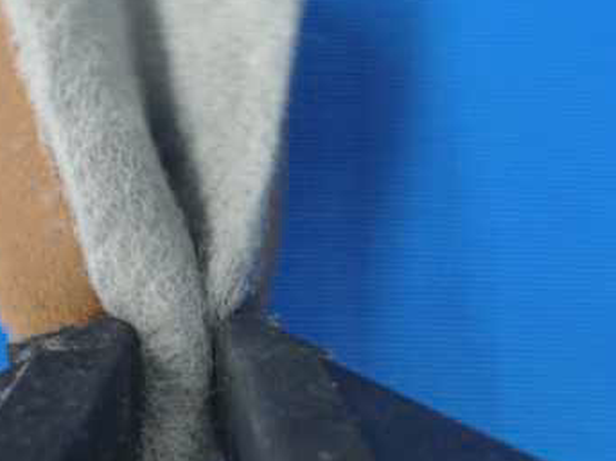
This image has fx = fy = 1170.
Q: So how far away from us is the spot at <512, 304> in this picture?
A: Approximately 19.4 centimeters
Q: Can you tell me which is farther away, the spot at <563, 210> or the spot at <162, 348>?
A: The spot at <563, 210>
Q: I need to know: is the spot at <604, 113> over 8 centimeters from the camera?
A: Yep
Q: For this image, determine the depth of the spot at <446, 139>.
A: Approximately 19.5 centimeters
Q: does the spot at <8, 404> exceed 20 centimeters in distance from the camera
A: Nope
